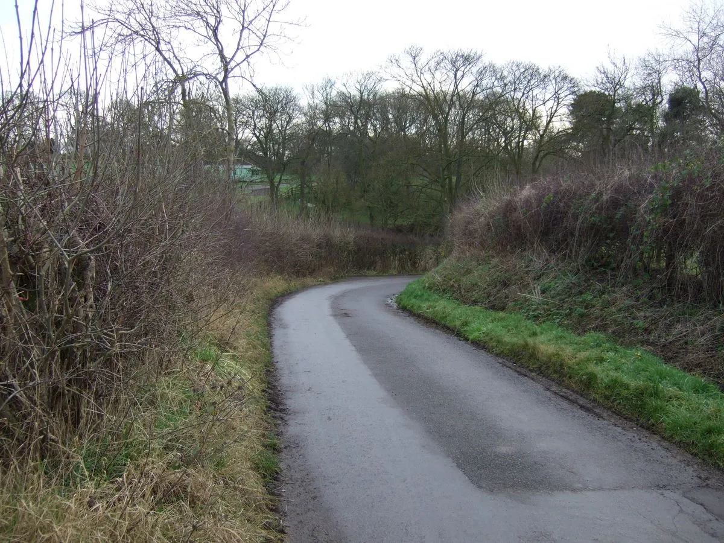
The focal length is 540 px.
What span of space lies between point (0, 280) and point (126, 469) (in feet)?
4.66

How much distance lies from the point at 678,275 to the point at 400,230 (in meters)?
35.8

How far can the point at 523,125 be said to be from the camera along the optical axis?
3441cm

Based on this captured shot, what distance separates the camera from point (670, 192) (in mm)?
9672

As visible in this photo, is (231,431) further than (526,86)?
No

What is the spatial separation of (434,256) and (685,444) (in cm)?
3709

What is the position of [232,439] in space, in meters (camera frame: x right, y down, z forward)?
(-1.20, 1.56, 5.03)

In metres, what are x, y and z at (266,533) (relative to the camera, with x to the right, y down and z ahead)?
(-0.68, 1.88, 3.89)

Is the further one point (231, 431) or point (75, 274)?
point (231, 431)

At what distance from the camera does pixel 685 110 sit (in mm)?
23078

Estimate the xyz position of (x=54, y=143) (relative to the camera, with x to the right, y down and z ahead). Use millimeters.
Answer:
(-2411, -1001, 4250)

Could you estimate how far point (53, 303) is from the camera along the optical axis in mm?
3574

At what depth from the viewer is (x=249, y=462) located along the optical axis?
492 centimetres

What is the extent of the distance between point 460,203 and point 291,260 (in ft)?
34.1

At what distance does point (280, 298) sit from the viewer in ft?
71.9

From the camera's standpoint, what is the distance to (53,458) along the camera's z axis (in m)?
3.45

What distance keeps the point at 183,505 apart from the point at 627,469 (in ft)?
12.8

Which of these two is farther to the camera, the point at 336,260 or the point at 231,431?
the point at 336,260

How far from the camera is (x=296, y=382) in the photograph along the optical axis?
8383 millimetres

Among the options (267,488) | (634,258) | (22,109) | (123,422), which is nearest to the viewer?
(22,109)

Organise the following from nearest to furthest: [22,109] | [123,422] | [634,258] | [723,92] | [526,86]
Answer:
[22,109] < [123,422] < [634,258] < [723,92] < [526,86]

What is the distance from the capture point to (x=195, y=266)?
7305mm

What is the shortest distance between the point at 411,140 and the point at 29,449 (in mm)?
38360
